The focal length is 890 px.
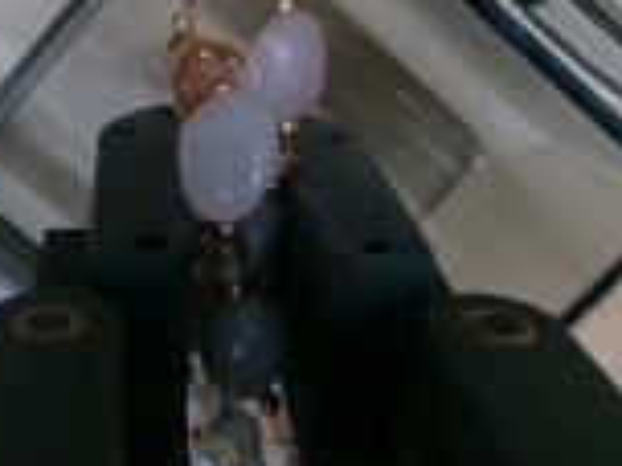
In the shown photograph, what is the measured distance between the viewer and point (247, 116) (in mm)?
89

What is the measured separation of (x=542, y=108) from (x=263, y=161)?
0.208ft

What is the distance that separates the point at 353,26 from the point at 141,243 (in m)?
0.066

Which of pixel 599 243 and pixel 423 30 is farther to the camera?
pixel 423 30

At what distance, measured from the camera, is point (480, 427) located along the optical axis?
65 millimetres

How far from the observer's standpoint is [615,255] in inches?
3.97

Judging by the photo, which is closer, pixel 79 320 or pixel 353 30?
pixel 79 320

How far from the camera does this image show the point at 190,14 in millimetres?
128

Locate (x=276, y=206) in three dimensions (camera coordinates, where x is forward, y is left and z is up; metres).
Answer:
(0.095, 0.004, 0.003)

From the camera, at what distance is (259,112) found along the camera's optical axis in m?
0.090

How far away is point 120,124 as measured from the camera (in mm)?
101

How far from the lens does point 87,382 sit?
64 mm

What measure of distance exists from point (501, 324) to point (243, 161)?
0.029 metres

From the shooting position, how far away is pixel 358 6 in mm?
131

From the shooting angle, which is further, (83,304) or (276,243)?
(276,243)

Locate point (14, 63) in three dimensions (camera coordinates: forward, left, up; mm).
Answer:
(127, 44, 25)
